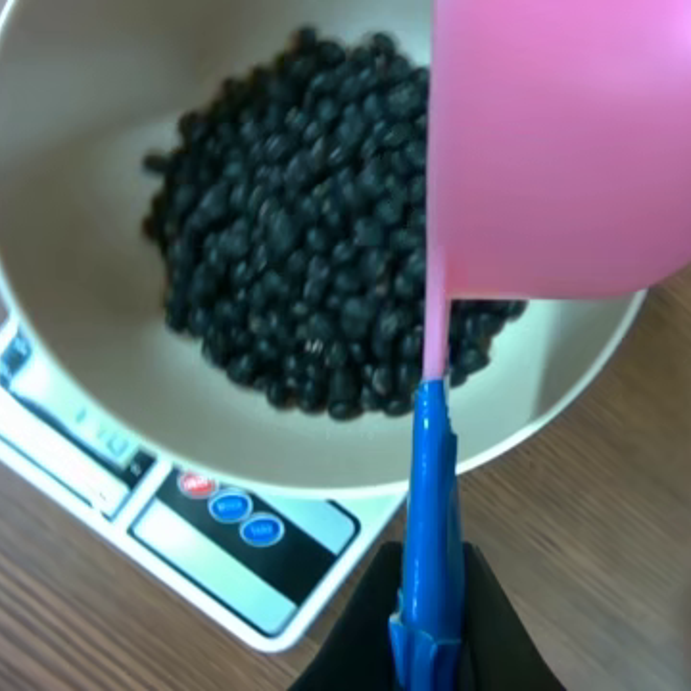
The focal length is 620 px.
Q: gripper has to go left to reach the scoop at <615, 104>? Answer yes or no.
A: no
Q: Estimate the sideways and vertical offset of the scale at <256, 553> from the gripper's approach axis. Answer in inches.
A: Shift 2.5 in left and 3.5 in down.
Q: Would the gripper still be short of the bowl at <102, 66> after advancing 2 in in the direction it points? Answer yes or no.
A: yes
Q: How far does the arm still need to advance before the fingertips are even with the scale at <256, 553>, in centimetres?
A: About 9.9 cm.
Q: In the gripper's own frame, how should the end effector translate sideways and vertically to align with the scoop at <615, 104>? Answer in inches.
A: The gripper should go 0.9 in right and 2.6 in up.
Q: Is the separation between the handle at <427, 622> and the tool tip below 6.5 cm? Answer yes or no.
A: yes
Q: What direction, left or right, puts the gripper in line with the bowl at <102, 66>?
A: Pretty sure it's left.
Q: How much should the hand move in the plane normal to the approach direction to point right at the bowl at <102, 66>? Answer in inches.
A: The alignment correction needed for the bowl at <102, 66> in the gripper frame is 3.7 in left and 2.8 in up.
